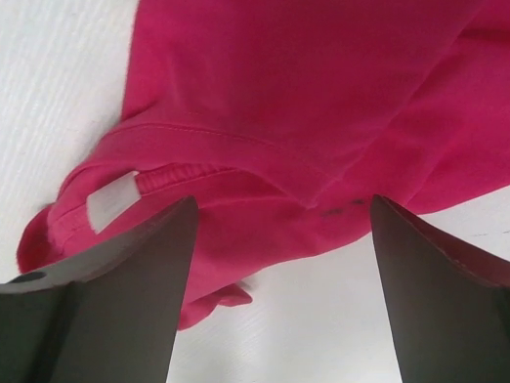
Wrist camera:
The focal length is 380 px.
Suppose two grippers wait at opposite side edges of the image. Which one, right or left, has the shorter reach to the small white neck label at (107, 203)?
(a) right (b) left
Answer: b
Where would the small white neck label at (107, 203) land, top or bottom, once the image is given a quarter-turn clockwise?
(a) top (b) bottom
Answer: a
